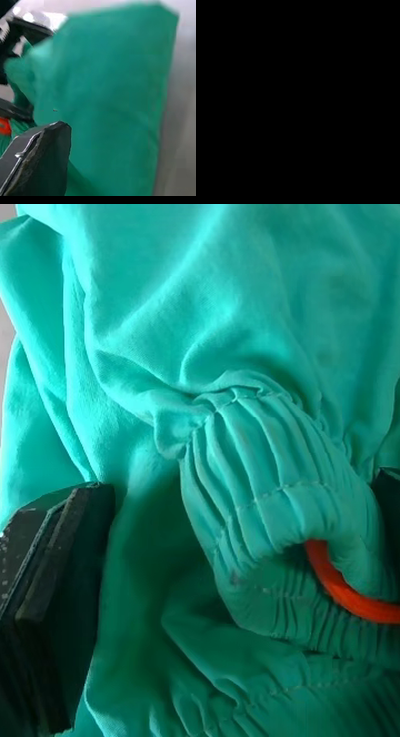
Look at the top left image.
the point at (x=10, y=25) depth value: 0.24 m
camera range gap the point at (x=172, y=128) over the point at (x=32, y=185): 0.08 m
larger camera distance the point at (x=185, y=86) or the point at (x=22, y=70): the point at (x=22, y=70)
depth order the point at (x=148, y=123) vs the point at (x=10, y=106) - farther: the point at (x=10, y=106)
estimated 3D distance, the point at (x=172, y=128) to the point at (x=185, y=86): 0.03 m
dist the point at (x=22, y=70) to the point at (x=10, y=25): 0.05 m
